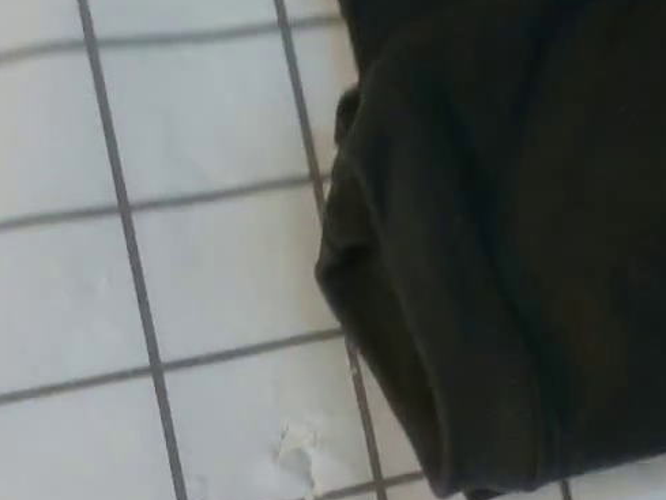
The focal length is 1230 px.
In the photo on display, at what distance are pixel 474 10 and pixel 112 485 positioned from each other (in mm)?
146

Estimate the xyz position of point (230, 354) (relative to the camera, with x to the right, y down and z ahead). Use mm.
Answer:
(-25, 27, 319)

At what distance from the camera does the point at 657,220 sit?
0.29 meters

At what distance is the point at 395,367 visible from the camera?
0.993ft

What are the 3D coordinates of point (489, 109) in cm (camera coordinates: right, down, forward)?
(3.8, -3.4, 29.8)

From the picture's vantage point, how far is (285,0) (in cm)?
33.3

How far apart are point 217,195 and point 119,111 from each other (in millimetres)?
31

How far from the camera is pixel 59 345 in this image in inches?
12.46

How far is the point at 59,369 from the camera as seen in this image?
0.32 m

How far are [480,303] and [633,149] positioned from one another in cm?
5.6

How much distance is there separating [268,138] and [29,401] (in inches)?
3.45

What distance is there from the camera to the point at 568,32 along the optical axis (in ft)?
1.00

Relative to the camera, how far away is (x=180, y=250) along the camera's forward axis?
12.68 inches

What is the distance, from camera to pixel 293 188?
32.6 centimetres

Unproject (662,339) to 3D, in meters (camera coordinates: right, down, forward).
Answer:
(0.075, 0.020, 0.273)

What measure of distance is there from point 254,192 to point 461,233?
6.3 centimetres

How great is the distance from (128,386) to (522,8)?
13.4 cm

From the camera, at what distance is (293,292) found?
32.2 cm
